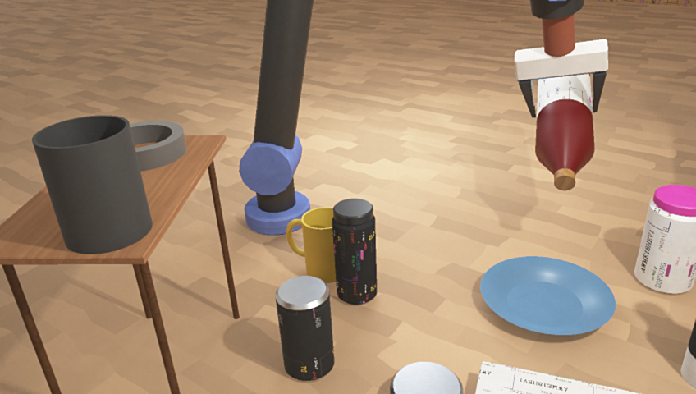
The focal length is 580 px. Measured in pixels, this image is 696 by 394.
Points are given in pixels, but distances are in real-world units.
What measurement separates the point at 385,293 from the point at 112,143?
0.520 m

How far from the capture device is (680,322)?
2.634ft

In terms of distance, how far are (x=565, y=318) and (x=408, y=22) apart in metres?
2.139

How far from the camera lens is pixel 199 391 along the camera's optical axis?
0.730m

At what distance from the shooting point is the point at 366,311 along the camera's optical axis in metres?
0.854

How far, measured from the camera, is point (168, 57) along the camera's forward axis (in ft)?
7.578

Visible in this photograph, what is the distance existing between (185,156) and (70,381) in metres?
0.340

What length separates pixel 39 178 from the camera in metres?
1.330

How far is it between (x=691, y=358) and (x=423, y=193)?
58.4 centimetres

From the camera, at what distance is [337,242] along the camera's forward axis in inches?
32.44

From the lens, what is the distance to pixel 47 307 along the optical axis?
898mm

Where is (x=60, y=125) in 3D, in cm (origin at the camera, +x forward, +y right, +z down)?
(51.6, -25.6, -6.3)

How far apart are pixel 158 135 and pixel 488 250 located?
22.22 inches

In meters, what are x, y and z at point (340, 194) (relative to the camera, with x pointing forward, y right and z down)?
(1.189, -0.016, -0.004)

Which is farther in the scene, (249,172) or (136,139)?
(249,172)

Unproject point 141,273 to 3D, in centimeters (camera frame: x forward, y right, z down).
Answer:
(53.8, -19.2, 7.1)

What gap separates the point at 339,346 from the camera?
2.593ft

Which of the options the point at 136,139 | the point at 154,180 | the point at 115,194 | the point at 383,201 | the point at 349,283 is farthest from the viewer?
the point at 383,201

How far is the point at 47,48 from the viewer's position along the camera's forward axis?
257.8 centimetres

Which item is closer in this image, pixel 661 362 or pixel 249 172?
pixel 661 362

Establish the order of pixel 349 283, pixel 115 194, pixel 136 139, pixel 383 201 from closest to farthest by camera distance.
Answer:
pixel 115 194
pixel 136 139
pixel 349 283
pixel 383 201

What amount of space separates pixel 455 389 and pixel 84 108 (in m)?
1.527

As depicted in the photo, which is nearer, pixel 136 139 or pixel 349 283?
pixel 136 139
